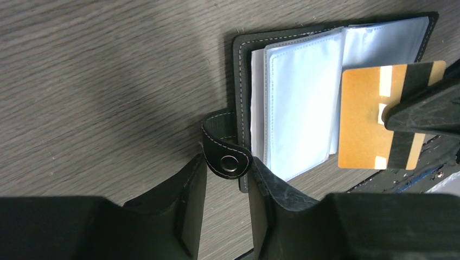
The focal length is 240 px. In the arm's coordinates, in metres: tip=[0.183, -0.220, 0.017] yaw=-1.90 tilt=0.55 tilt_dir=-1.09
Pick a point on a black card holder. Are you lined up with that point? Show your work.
Black card holder: at (225, 124)
Going straight down, the gripper lands at: (224, 159)
Gap right in the image ≈ 0.002 m
Gap up in the image ≈ 0.023 m
Image right, in the arm's axes = (cos(yaw), sin(yaw)) = (cos(-1.90), sin(-1.90)) = (-0.323, -0.946)
Image up, in the arm's axes = (-sin(yaw), cos(yaw)) = (0.946, -0.323)
Move = gap right × image right + gap up × image up = 0.002 × (-0.323, -0.946) + 0.023 × (0.946, -0.323) = (0.021, -0.009) m
Target = tip + move = (0.183, -0.220) + (0.021, -0.009) = (0.204, -0.229) m
Length of the move = √(0.021² + (-0.009)²) = 0.023 m
Lined up (within 0.02 m)? 0.023 ≥ 0.02, so no
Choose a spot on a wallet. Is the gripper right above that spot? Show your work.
Wallet: at (326, 48)
Going straight down, the gripper lands at: (224, 159)
Gap right in the image ≈ 0.061 m
Gap up in the image ≈ 0.065 m
Image right, in the arm's axes = (cos(yaw), sin(yaw)) = (cos(-1.90), sin(-1.90)) = (-0.323, -0.946)
Image up, in the arm's axes = (-sin(yaw), cos(yaw)) = (0.946, -0.323)
Move = gap right × image right + gap up × image up = 0.061 × (-0.323, -0.946) + 0.065 × (0.946, -0.323) = (0.042, -0.079) m
Target = tip + move = (0.183, -0.220) + (0.042, -0.079) = (0.225, -0.299) m
Length of the move = √(0.042² + (-0.079)²) = 0.089 m
Lined up (within 0.02 m)? 0.089 ≥ 0.02, so no
